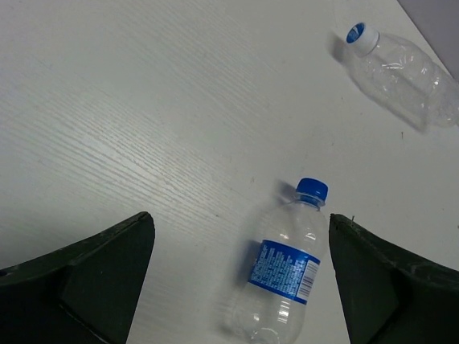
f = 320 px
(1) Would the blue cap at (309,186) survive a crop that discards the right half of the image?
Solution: no
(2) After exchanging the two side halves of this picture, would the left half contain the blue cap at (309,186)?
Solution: yes
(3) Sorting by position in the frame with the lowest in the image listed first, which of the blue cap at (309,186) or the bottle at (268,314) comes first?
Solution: the bottle
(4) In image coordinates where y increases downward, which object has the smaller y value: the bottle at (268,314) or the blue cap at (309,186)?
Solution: the blue cap
